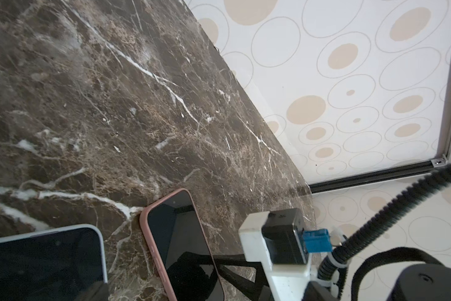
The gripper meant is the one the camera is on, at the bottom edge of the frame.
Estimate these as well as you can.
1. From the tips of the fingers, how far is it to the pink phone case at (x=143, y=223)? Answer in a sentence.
The gap is 118 millimetres.
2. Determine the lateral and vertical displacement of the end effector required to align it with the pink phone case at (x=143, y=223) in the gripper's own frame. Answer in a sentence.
The gripper should go 55 millimetres to the left and 39 millimetres down.
